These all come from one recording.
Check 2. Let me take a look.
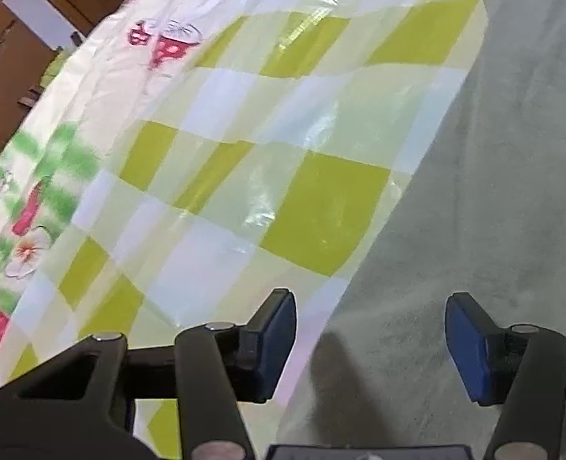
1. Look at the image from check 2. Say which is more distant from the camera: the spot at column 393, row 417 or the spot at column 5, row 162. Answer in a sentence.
Depth comparison of the spot at column 393, row 417 and the spot at column 5, row 162: the farther is the spot at column 5, row 162.
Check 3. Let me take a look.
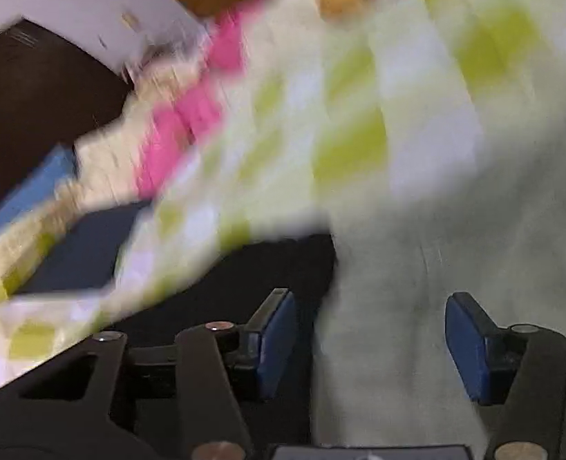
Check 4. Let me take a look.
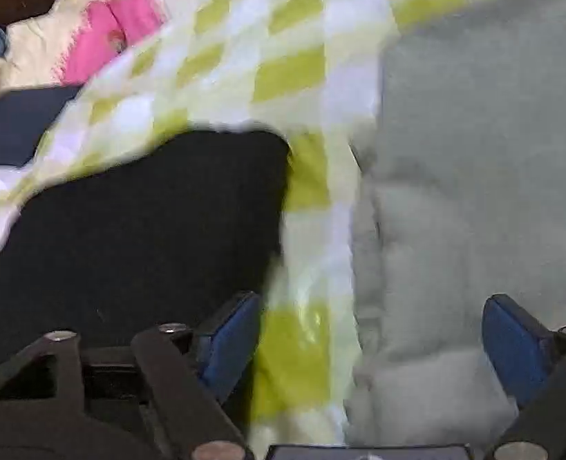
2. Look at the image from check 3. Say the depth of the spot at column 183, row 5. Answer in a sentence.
The spot at column 183, row 5 appears at a camera distance of 222.0 centimetres.
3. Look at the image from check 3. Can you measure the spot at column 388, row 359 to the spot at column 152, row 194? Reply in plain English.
Straight-line distance, the spot at column 388, row 359 to the spot at column 152, row 194: 63.6 centimetres.
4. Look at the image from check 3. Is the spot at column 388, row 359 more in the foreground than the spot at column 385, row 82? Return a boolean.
true
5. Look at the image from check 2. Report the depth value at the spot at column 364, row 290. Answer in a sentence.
Looking through the camera, the spot at column 364, row 290 is about 17.5 centimetres away.
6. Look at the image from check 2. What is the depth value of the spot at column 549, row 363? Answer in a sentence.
The spot at column 549, row 363 lies at roughly 8.1 centimetres from the camera.
